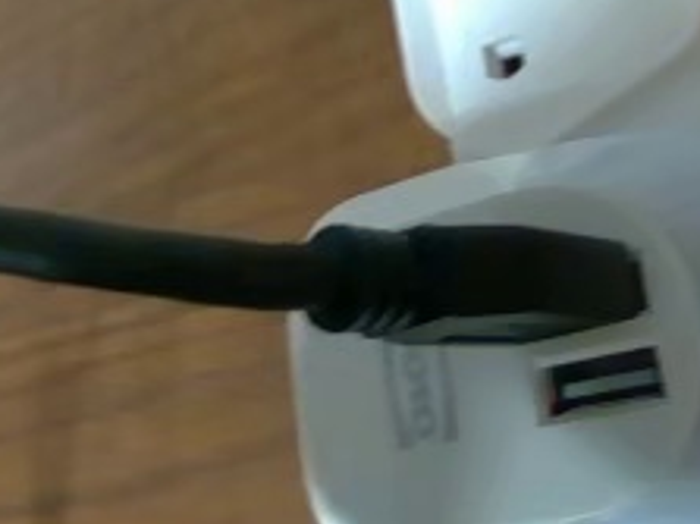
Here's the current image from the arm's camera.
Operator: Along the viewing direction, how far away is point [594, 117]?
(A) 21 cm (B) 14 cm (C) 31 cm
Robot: B
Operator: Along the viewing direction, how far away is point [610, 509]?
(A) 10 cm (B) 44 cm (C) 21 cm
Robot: A
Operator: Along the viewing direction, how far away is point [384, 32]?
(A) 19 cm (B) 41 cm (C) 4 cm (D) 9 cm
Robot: A
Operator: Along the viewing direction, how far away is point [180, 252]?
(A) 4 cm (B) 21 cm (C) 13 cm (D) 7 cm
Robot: D
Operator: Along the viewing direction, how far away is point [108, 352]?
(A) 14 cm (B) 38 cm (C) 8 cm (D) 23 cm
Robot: D
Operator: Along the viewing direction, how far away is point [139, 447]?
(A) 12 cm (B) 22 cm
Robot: B
